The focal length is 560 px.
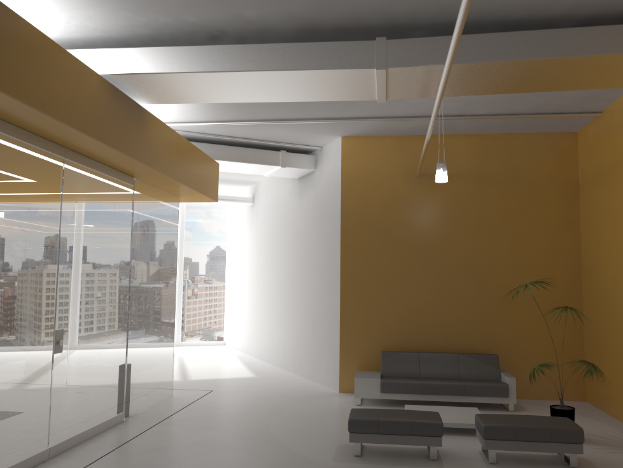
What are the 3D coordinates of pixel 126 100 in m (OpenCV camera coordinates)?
(-2.13, -1.54, 6.49)

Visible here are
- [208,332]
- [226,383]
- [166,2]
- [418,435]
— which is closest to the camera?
[166,2]

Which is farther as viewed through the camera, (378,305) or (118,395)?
(378,305)

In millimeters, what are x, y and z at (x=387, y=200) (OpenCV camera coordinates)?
(1333, -593, 9924)

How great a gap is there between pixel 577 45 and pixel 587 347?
5548mm

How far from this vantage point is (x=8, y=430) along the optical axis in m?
5.24

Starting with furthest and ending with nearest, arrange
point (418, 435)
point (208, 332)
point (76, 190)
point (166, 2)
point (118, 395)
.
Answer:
point (208, 332)
point (118, 395)
point (76, 190)
point (418, 435)
point (166, 2)

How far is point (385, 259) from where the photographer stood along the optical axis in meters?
9.83

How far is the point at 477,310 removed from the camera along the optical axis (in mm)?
9549

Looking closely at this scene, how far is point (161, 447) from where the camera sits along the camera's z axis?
634 centimetres

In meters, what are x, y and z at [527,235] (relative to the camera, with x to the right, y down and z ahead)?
(3.66, 0.02, 9.56)

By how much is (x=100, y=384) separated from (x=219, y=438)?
161 cm

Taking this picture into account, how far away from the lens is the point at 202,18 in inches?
225

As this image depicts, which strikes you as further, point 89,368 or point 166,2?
point 89,368

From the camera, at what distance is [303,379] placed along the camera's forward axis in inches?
436

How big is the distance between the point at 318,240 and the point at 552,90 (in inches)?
216

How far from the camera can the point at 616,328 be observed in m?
7.99

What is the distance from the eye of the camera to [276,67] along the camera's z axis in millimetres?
5817

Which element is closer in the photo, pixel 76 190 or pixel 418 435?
pixel 418 435

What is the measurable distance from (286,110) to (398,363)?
4.43 m

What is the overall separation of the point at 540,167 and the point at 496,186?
81cm

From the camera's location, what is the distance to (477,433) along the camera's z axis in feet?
20.7

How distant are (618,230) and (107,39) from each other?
7096 mm
